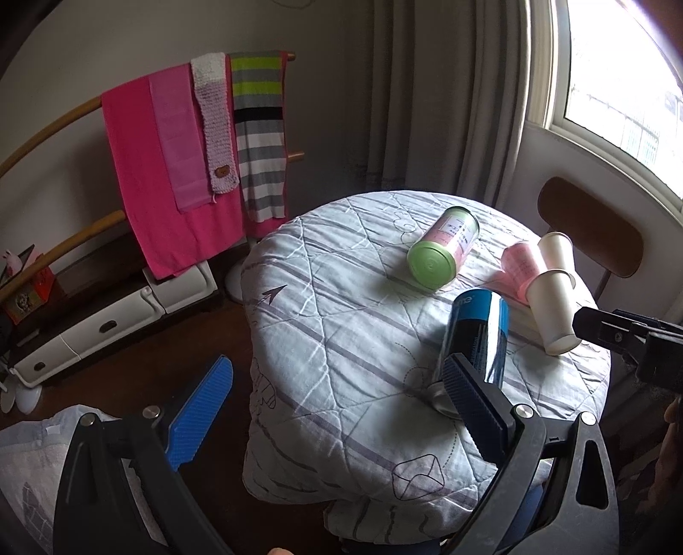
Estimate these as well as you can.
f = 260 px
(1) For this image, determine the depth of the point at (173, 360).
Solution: 96 cm
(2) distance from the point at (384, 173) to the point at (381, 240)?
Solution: 96 cm
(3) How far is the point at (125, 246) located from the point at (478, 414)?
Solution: 133 cm
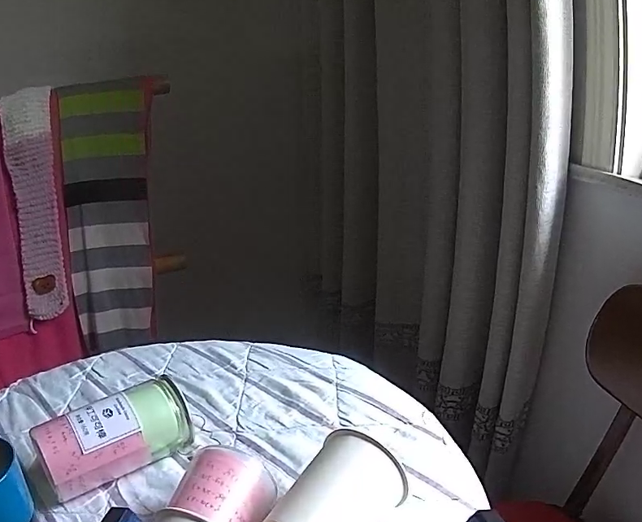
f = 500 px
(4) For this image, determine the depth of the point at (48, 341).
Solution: 109 cm
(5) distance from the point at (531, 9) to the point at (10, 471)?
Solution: 84 cm
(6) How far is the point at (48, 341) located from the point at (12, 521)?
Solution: 99 cm
